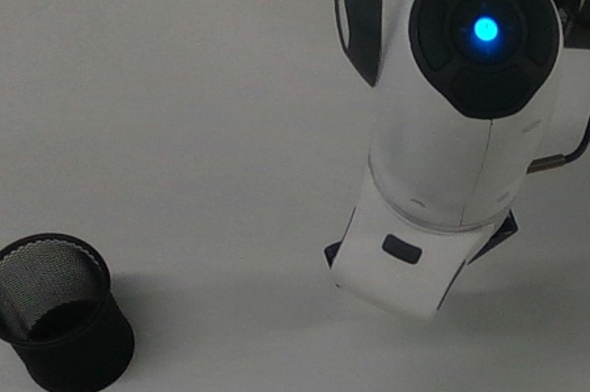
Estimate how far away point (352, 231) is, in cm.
63.7
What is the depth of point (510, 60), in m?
0.513
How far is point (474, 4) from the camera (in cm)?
51.2
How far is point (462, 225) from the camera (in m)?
0.624
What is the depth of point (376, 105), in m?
0.567
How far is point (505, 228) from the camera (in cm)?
77.6
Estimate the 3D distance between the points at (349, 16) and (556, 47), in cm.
11.2
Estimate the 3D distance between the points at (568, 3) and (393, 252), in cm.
15.9
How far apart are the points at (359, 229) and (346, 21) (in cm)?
11.4
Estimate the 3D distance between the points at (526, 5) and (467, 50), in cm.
3.4
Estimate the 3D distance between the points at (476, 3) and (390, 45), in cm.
4.3
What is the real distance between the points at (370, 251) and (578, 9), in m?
0.167
